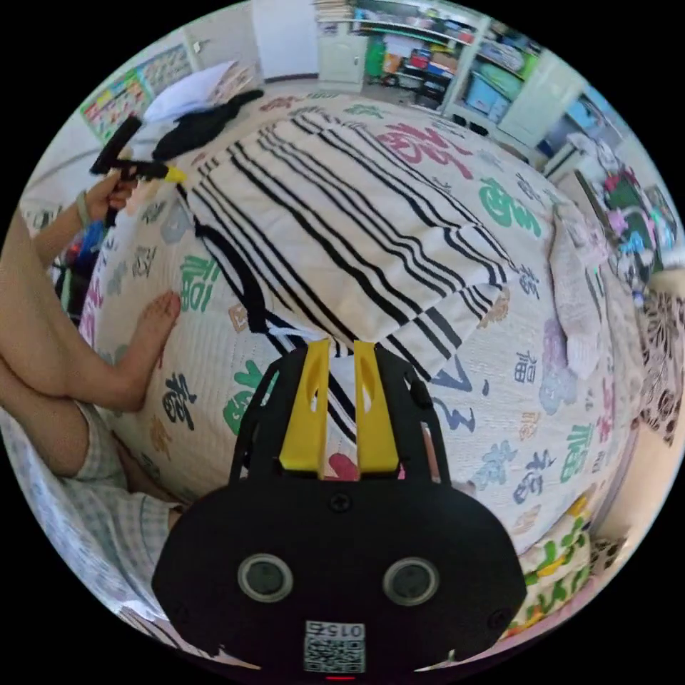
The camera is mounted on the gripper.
How far off is the spot at pixel (467, 457) from whoever took this picture?
Answer:
Close to 20.9 cm.
Find the depth of the spot at pixel (342, 322).
Answer:
The spot at pixel (342, 322) sits about 21.7 cm away.
what is distance of the spot at pixel (510, 441) to the camera
Answer:
21.2 cm.
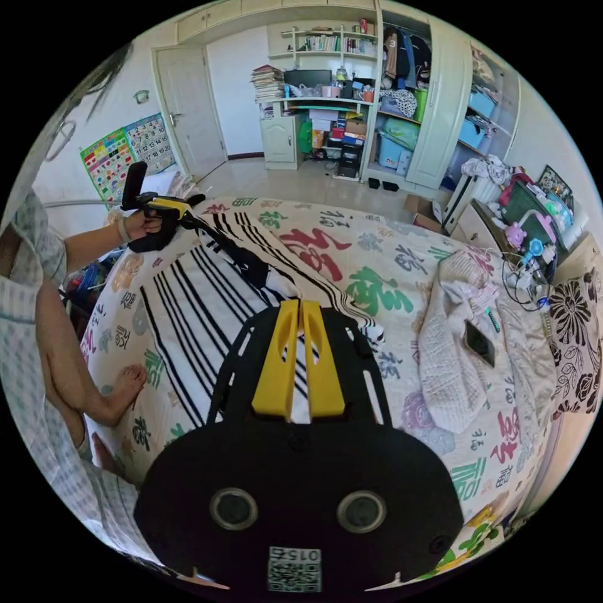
How far off is the spot at pixel (337, 200) from whoever took this picture?
Answer:
Close to 132.8 cm.
Find the depth of the spot at pixel (349, 455).
Answer:
The spot at pixel (349, 455) sits about 4.0 cm away.
what is distance of the spot at pixel (301, 414) to the camera
Answer:
27.3 cm.
